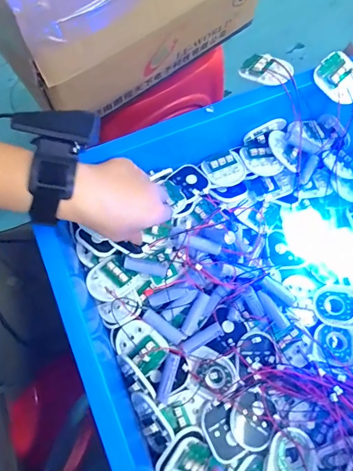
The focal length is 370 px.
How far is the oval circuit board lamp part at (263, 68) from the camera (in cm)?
42.3
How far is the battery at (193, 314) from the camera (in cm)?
41.6
